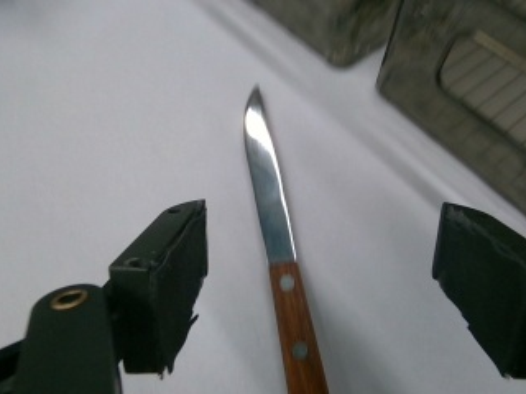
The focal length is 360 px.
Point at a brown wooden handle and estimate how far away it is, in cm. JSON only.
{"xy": [304, 370], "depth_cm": 13.4}
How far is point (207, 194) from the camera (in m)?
0.18
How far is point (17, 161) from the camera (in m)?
0.19
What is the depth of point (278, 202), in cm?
17.3
